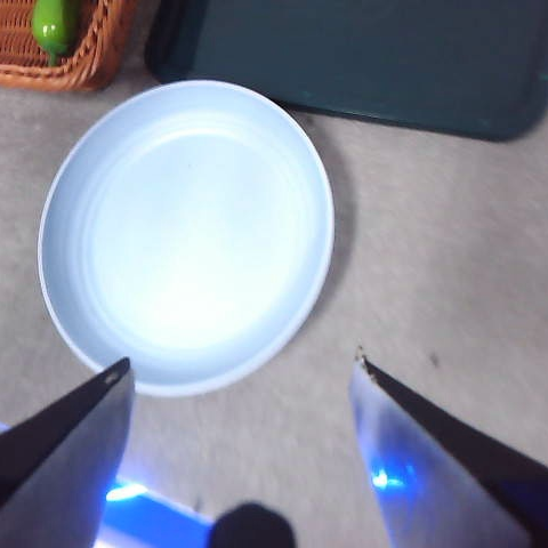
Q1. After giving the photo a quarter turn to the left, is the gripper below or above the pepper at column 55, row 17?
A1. Above.

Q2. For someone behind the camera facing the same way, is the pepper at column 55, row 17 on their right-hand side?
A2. No.

